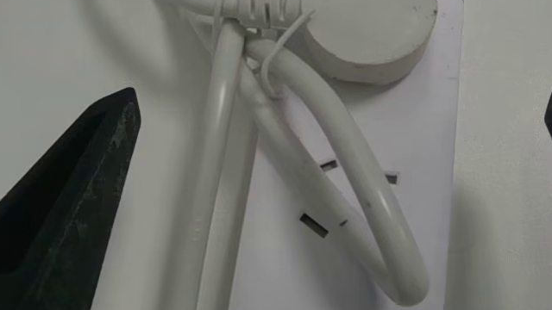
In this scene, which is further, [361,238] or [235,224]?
[235,224]

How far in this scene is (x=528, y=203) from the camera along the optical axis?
15.9 cm

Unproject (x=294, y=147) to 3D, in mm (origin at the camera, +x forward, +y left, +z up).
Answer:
(136, -5, 2)

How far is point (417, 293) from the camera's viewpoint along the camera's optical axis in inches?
4.25

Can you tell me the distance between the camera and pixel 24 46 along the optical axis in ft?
0.64

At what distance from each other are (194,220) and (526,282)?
0.304ft

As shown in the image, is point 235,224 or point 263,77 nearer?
point 263,77

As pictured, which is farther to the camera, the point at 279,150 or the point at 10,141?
the point at 10,141

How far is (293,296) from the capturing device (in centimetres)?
13.1

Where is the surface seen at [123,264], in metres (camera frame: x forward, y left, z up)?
(0.171, 0.045, -0.033)

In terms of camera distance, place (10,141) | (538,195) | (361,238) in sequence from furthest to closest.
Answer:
1. (10,141)
2. (538,195)
3. (361,238)

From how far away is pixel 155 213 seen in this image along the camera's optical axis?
174mm

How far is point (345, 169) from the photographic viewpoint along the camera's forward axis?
0.375 feet

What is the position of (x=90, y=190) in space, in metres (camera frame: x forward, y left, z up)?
(0.096, 0.031, -0.006)

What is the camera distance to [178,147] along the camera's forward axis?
7.02 inches

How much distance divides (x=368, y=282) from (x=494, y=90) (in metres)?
0.08

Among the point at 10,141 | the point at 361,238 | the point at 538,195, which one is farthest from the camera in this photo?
the point at 10,141

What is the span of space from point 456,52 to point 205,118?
0.221 feet

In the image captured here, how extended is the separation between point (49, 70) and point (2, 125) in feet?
0.08

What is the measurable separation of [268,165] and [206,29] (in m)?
0.06

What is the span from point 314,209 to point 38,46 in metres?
0.12

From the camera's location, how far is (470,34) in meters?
0.17

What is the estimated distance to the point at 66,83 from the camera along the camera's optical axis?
0.19 m
